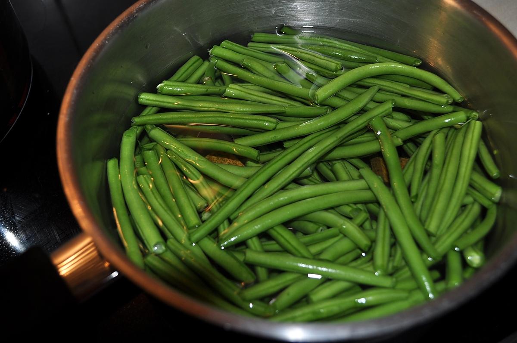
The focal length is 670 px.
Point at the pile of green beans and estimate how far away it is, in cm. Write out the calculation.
Pixel: (304, 181)
Endpoints: (109, 172), (499, 190)
Apparent size = √((499 - 109)² + (190 - 172)²) = 390 px
True size ≈ 18.9 cm
Distance = focal length · true size / apparent size = 670 · 18.9 / 390 = 32.5 cm
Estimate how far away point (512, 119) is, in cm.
32.9
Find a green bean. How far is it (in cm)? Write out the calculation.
Pixel: (292, 213)
Endpoints: (221, 238), (369, 191)
Apparent size = √((369 - 221)² + (238 - 191)²) = 155 px
True size ≈ 7.1 cm
Distance = focal length · true size / apparent size = 670 · 7.1 / 155 = 30.7 cm
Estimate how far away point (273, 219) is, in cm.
30.5
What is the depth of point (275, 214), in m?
0.306
